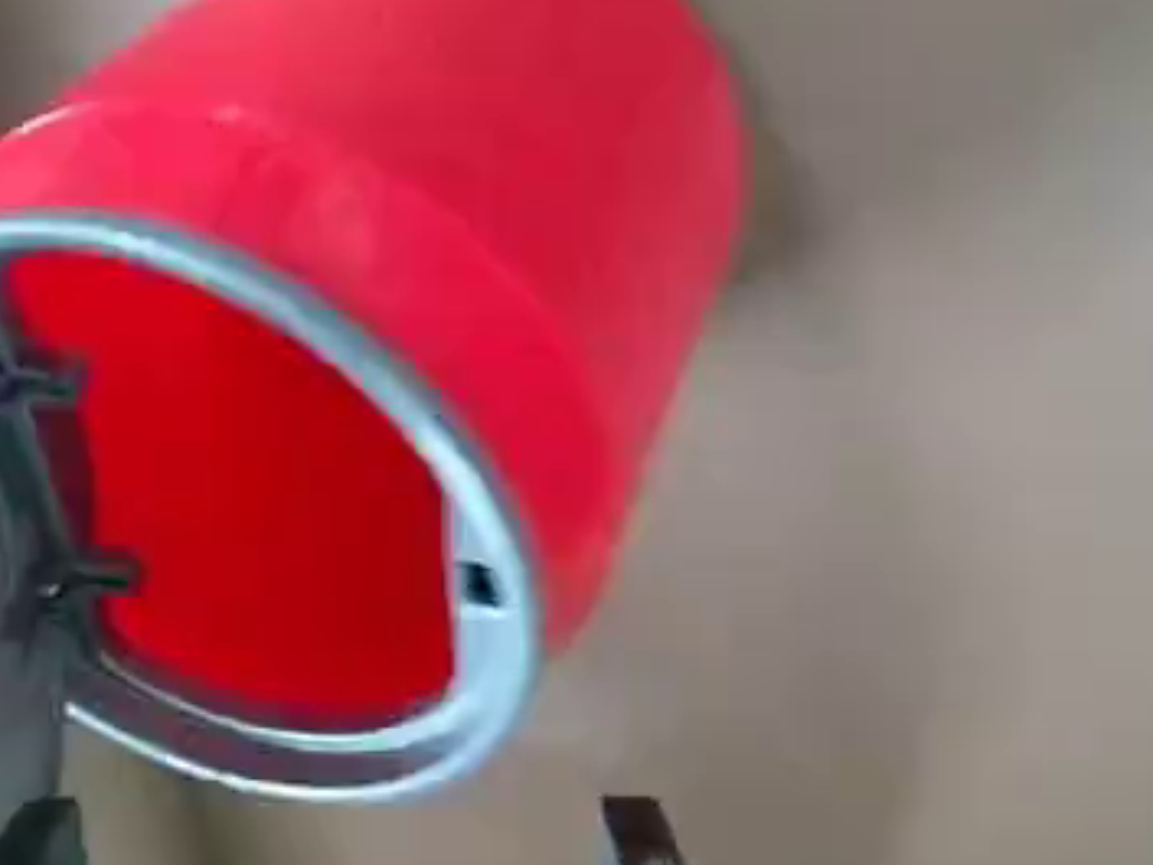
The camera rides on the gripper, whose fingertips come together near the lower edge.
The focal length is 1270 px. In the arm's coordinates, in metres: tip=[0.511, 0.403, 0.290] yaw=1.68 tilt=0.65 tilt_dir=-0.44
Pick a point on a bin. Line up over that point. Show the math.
Bin: at (354, 305)
Going straight down, the gripper lands at: (758, 8)
Error right in the picture ≈ -0.041 m
Error up in the picture ≈ 0.009 m (as if seen from straight overhead; perspective puts the point's pixel below the landing spot)
Picture right, in the arm's axes = (cos(yaw), sin(yaw)) = (cos(1.68), sin(1.68)) = (-0.109, 0.994)
Picture up, in the arm's axes = (-sin(yaw), cos(yaw)) = (-0.994, -0.109)
Move = error right * picture right + error up * picture up = -0.041 * (-0.109, 0.994) + 0.009 * (-0.994, -0.109) = (-0.004, -0.042) m
New position = tip + move = (0.511, 0.403) + (-0.004, -0.042) = (0.507, 0.361) m
Distance to move = sqrt((-0.004)^2 + (-0.042)^2) = 0.042 m
Already lined up (within 0.02 m)? 0.042 >= 0.02, so no
